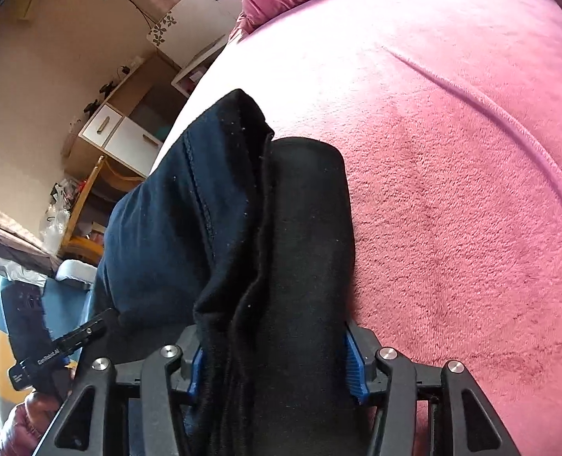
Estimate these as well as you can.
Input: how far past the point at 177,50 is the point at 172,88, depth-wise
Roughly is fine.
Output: 33 centimeters
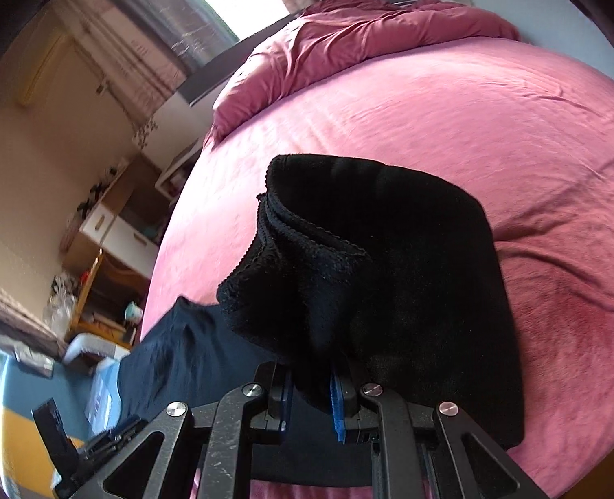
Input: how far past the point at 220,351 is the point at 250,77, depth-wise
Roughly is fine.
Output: 61 centimeters
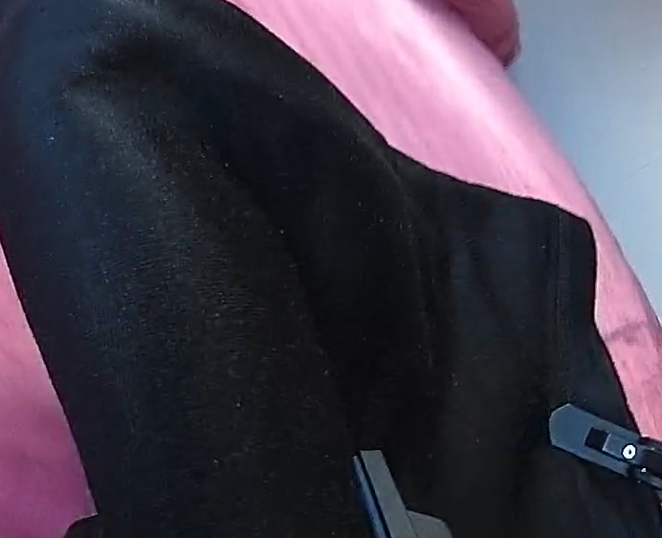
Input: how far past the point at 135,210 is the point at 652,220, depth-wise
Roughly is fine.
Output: 164 centimeters
